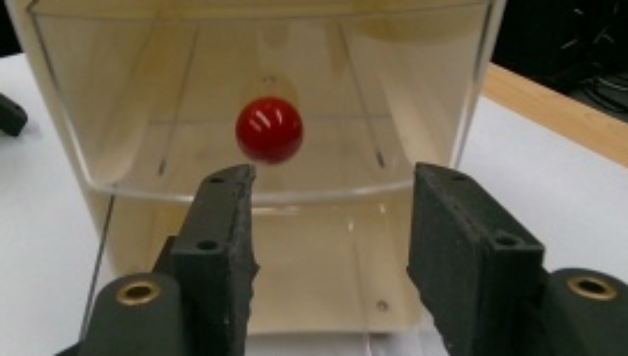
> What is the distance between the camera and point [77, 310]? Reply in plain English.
Estimated at 24.7 centimetres.
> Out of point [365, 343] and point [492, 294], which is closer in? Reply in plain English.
Point [492, 294] is closer to the camera.
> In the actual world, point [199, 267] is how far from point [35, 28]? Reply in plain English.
Best guess: 10.0 centimetres.
